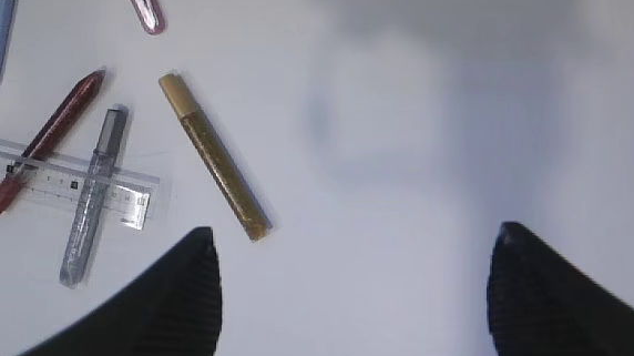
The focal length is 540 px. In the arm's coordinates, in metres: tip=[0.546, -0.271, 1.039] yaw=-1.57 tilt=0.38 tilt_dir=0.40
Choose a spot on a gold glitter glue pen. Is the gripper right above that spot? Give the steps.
Gold glitter glue pen: pixel (225, 172)
Spot straight below the gripper: (399, 134)
Error right in the image ≈ -0.119 m
Error up in the image ≈ -0.027 m
Image right, in the arm's axes = (cos(yaw), sin(yaw)) = (cos(-1.57), sin(-1.57)) = (0.001, -1.000)
Image up, in the arm's axes = (-sin(yaw), cos(yaw)) = (1.000, 0.001)
Move = error right × image right + error up × image up = -0.119 × (0.001, -1.000) + (-0.027) × (1.000, 0.001) = (-0.027, 0.119) m
New position = tip + move = (0.546, -0.271) + (-0.027, 0.119) = (0.519, -0.152) m
Distance to move = √((-0.027)² + 0.119²) = 0.122 m
Lined up (within 0.02 m)? 0.122 ≥ 0.02, so no
